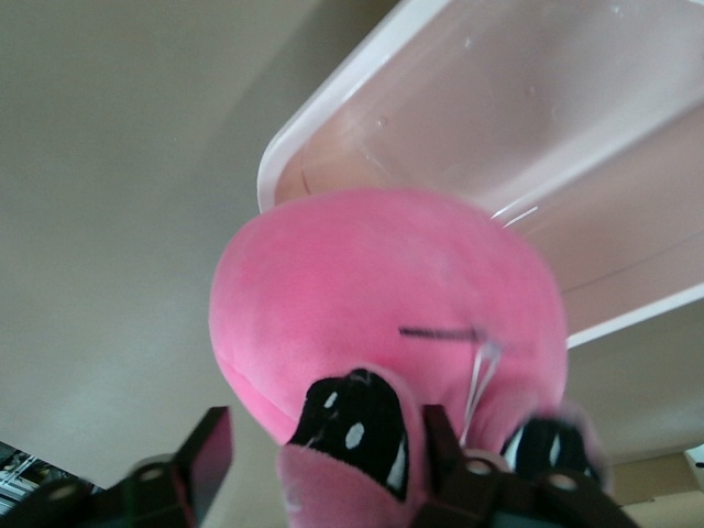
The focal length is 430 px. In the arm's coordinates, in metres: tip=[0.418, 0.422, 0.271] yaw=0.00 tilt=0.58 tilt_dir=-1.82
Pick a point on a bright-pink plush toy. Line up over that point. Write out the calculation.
Bright-pink plush toy: pixel (377, 303)
Spot straight below the gripper: (386, 142)
Offset right in the image: about 0.015 m (measured in the arm's xy plane; from this camera angle, the point appears left of the landing spot)
Offset up in the image: about 0.029 m (measured in the arm's xy plane; from this camera angle, the point appears below the landing spot)
Image right, in the arm's axes = (cos(yaw), sin(yaw)) = (cos(0.00), sin(0.00)) = (1.000, 0.000)
Image up, in the arm's axes = (-sin(yaw), cos(yaw)) = (0.000, 1.000)
Move = offset right * image right + offset up * image up = 0.015 * (1.000, 0.000) + 0.029 * (0.000, 1.000) = (0.015, 0.029) m
New position = tip + move = (0.418, 0.422) + (0.015, 0.029) = (0.433, 0.451) m
Distance to move = sqrt(0.015^2 + 0.029^2) = 0.033 m
Already lined up (within 0.02 m)? 0.033 >= 0.02, so no
